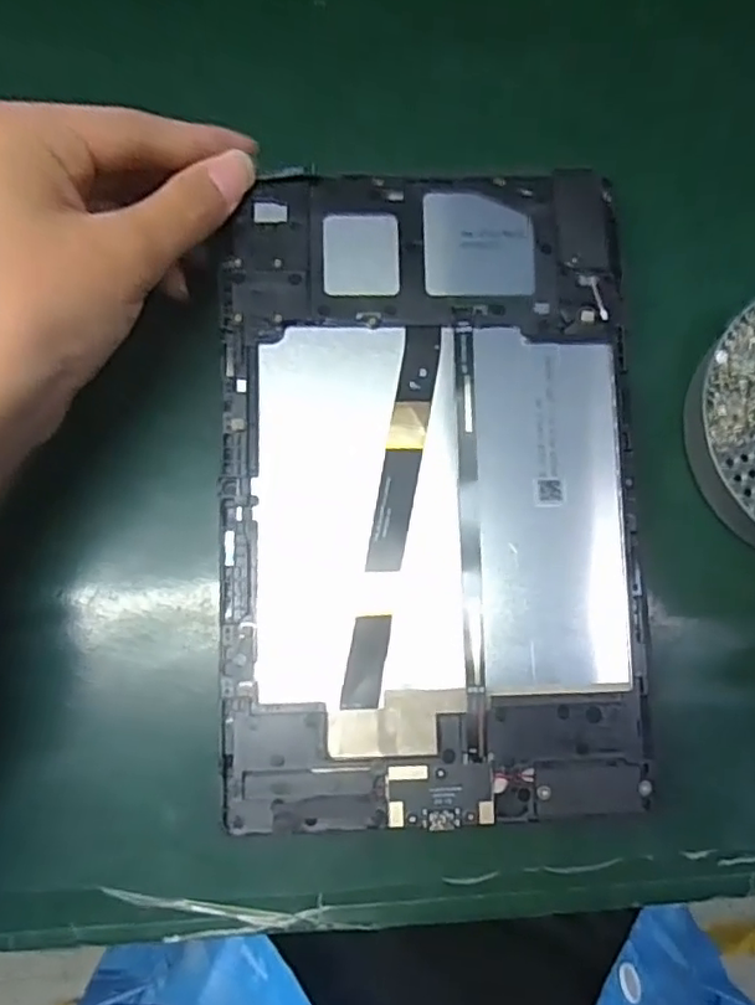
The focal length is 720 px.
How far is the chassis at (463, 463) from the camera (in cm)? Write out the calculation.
Endpoints: (421, 178), (438, 831)
Physical size: about 23.6 cm
Apparent size = sqrt((438 - 421)^2 + (831 - 178)^2) = 653 px
Distance from the camera = focal length * physical size / apparent size = 720 * 23.6 / 653 = 26.0 cm
